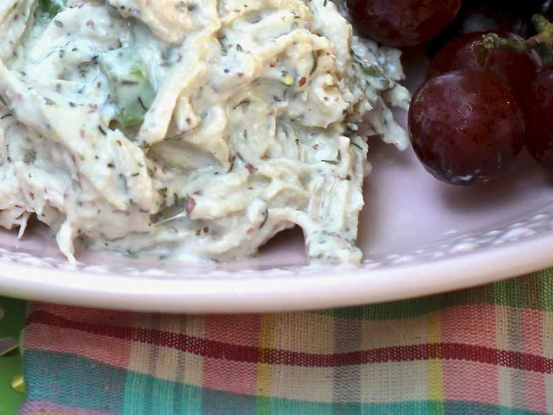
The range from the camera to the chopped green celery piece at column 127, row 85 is 31 centimeters.
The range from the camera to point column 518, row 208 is 32 centimeters.
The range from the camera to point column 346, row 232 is 31 centimeters.
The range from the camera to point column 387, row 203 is 32 centimeters.
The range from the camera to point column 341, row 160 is 32 centimeters.
